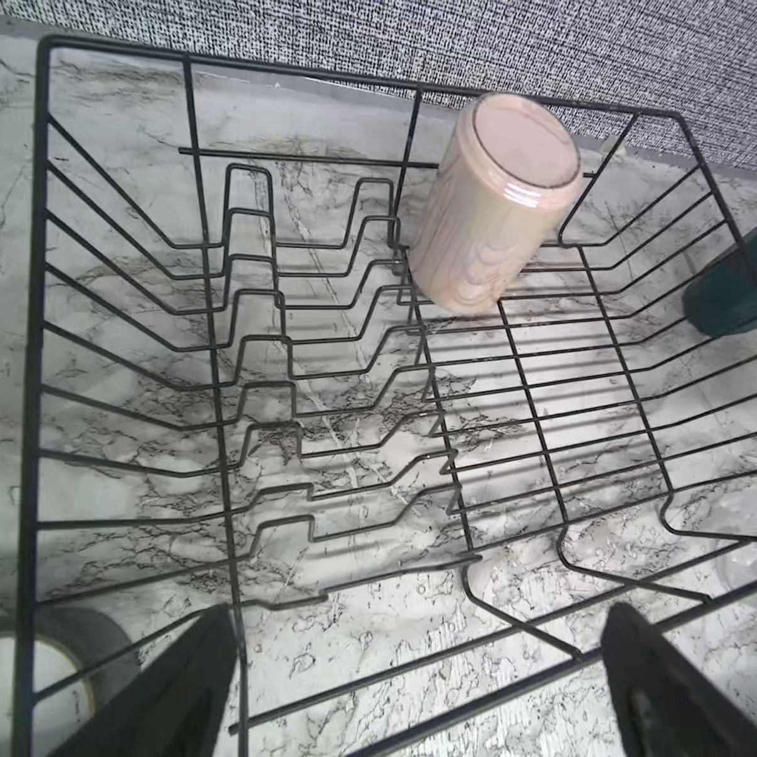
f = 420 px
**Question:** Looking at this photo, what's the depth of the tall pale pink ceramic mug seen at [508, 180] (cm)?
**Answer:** Roughly 22.2 centimeters

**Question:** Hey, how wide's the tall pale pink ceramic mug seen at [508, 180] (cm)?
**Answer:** Roughly 7.2 centimeters

